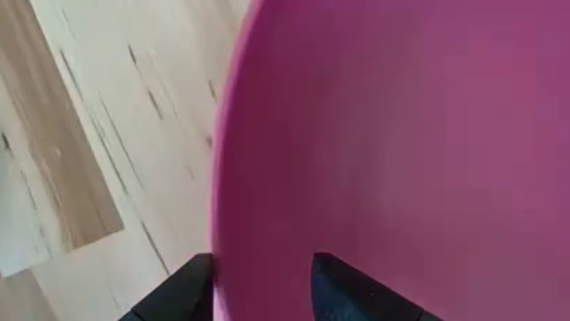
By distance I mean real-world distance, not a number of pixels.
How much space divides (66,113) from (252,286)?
8.4 cm

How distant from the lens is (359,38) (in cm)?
13.3

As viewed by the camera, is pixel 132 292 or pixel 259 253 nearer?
pixel 259 253

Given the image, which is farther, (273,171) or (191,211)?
(191,211)

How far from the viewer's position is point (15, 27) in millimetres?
140

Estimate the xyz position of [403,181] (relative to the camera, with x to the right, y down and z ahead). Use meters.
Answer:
(0.036, 0.007, 0.144)

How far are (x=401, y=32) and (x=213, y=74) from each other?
5.7 cm

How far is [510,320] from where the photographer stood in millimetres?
147

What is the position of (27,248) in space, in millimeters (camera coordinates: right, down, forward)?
(-85, 29, 138)

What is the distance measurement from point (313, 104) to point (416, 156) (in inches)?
1.49

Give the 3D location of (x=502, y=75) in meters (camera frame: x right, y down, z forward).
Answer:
(0.064, -0.025, 0.145)

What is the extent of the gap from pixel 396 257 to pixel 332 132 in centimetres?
4.4

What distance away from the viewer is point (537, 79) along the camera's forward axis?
0.147 metres

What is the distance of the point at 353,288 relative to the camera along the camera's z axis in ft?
0.281

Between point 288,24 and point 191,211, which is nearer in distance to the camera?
point 288,24

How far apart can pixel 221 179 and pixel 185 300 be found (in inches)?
1.63

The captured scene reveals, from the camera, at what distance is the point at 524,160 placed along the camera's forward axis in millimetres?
149

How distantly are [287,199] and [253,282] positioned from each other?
0.026 m

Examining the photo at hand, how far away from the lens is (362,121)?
0.456 feet

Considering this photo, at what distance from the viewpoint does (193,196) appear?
14.5 cm

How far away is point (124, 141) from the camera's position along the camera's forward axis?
0.143m
